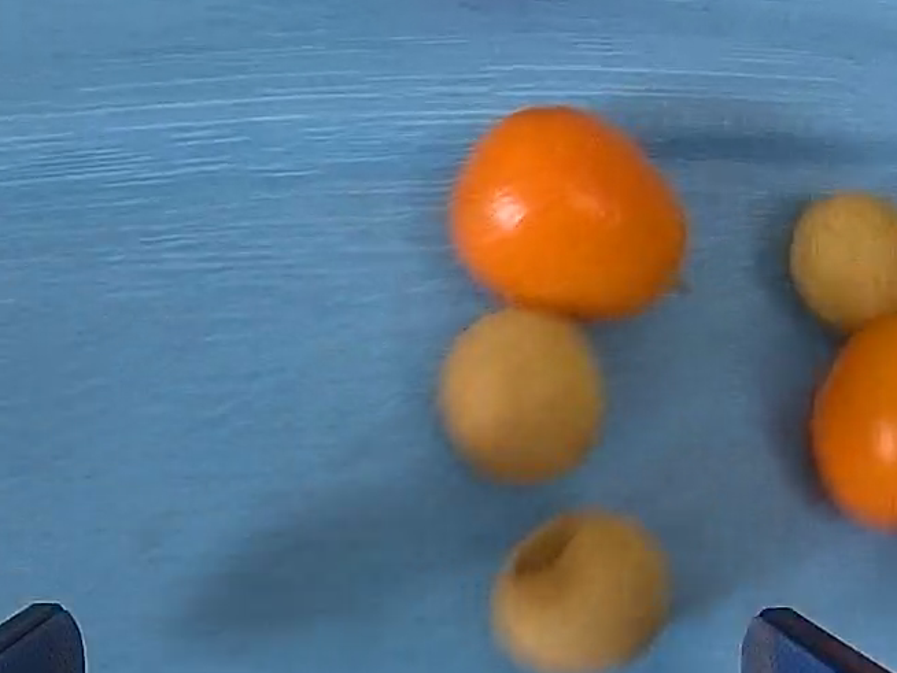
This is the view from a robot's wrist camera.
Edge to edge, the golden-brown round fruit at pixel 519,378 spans 3 centimeters.
